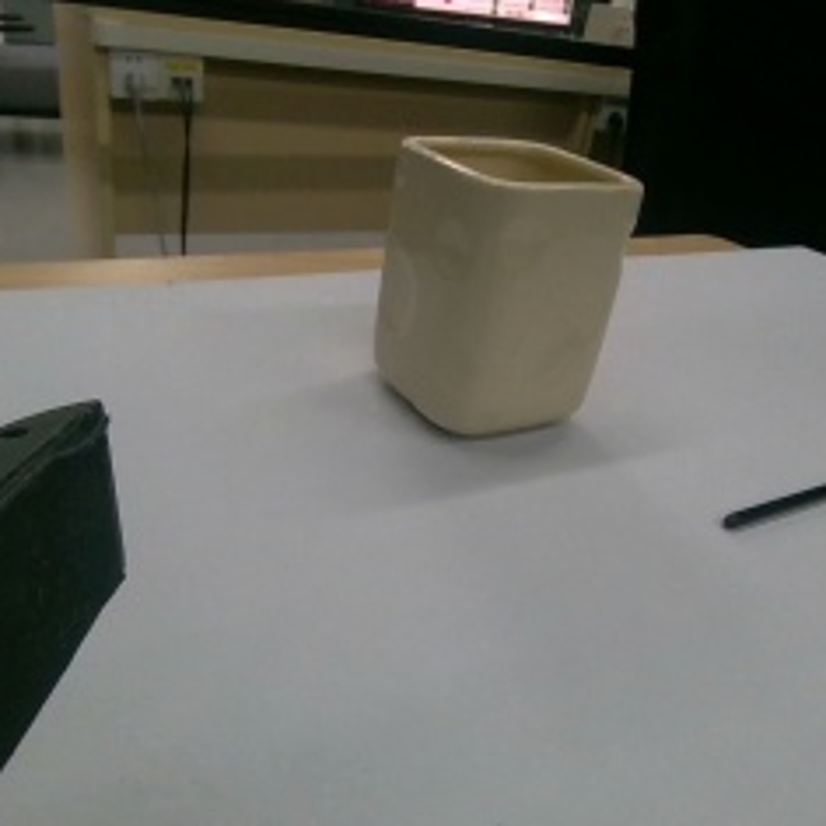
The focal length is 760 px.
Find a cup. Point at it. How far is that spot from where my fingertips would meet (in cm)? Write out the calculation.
Where the fingertips would meet: at (477, 433), depth ≈ 11.2 cm
Cup: at (509, 215), depth ≈ 26.9 cm
Ahead = object depth − fingertip depth = 26.9 − 11.2 = 15.7 cm
Right of the fingertips ≈ 2.5 cm
Down from the fingertips ≈ -7.4 cm
Distance = √(ahead² + right² + down²) = √(15.7² + 2.5² + (-7.4)²) = 17.5 cm
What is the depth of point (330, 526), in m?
0.26
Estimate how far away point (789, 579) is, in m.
0.27
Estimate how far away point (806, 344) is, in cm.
48.6
